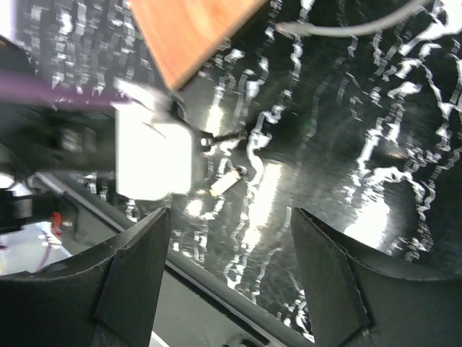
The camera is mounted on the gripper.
Prompt: remaining end effector advance to the wooden board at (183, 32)? I need it in cm. Digits only.
Response: 29.9

Prompt: Which way should I jog the tool to line it up with the wooden board, left or right?
Response: left

